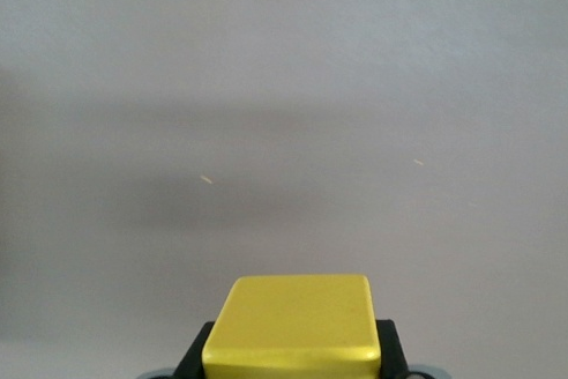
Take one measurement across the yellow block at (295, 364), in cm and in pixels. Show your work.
Real size ≈ 4.9 cm
Edges: (203, 364), (380, 364)
Size in the image = 380 - 203 = 177 px
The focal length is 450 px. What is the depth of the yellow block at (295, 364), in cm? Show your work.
Distance from the camera = focal length * real size / size in the image = 450 * 4.9 / 177 = 12.5 cm
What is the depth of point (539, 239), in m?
0.523
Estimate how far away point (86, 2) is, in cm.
47.5
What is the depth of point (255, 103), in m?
0.496
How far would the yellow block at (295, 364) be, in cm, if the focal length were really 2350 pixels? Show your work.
Distance from the camera = focal length * real size / size in the image = 2350 * 4.9 / 177 = 65.1 cm
